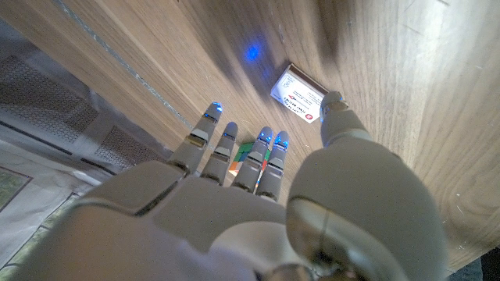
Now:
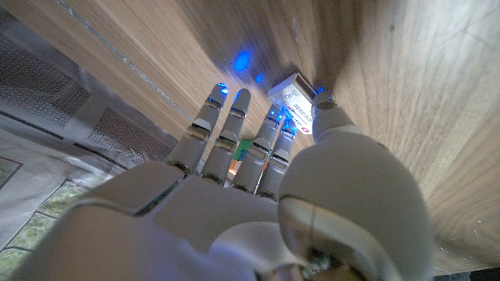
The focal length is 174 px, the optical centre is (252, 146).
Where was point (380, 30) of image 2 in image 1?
out of view
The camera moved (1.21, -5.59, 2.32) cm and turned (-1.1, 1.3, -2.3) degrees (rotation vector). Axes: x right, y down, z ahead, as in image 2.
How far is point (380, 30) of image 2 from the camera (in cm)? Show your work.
In image 1: out of view, so can't triangulate
Depth: about 6.6 cm
